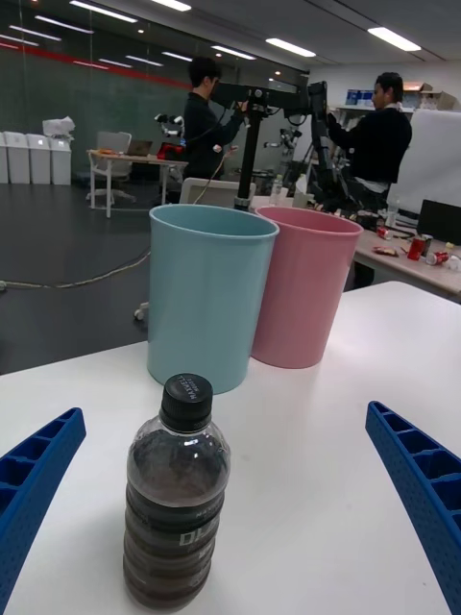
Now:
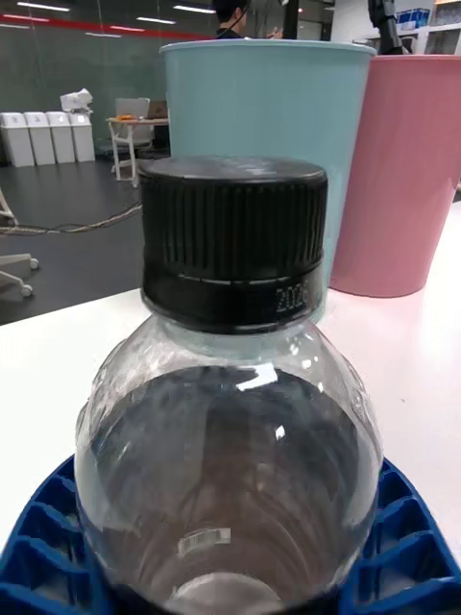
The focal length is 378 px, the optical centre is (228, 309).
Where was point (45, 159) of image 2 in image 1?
[20, 178]
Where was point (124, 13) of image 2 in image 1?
[115, 52]
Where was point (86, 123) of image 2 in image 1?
[66, 149]
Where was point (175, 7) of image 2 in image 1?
[163, 52]
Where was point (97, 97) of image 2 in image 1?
[79, 125]
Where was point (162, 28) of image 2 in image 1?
[150, 69]
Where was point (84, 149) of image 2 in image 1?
[60, 173]
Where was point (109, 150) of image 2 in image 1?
[85, 177]
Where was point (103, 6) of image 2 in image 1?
[94, 44]
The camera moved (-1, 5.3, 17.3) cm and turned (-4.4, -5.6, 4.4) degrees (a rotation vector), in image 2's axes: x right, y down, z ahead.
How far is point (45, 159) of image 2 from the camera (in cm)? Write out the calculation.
Same point in image 1: (20, 178)
Lens distortion: small
Corrected for the turn = (20, 178) rotated by (4.4, 5.6, -4.4) degrees = (51, 167)
Disparity in y = 167 − 159 = 8 px, too small to triangulate
Estimated depth ≈ 538.0 cm
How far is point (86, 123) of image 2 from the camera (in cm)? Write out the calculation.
Same point in image 1: (66, 149)
Lens distortion: small
Corrected for the turn = (66, 149) rotated by (4.4, 5.6, -4.4) degrees = (91, 132)
Disparity in y = 132 − 123 = 9 px, too small to triangulate
Estimated depth ≈ 553.0 cm
